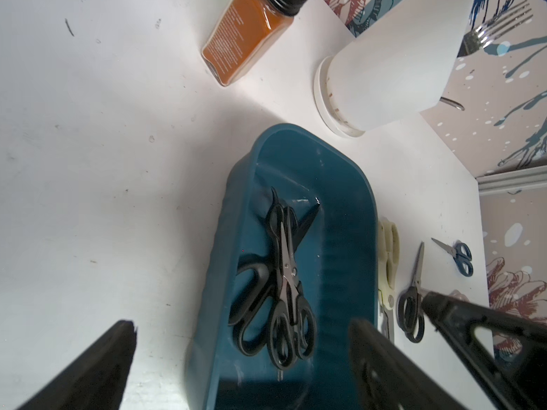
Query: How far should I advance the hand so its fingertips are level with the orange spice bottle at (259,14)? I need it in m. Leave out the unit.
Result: 0.161
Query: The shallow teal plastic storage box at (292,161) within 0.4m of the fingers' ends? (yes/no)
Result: Yes
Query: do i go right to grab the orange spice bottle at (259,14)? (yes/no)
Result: Yes
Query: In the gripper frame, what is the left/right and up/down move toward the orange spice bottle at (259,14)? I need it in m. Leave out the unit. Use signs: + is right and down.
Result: [0.013, -0.123]
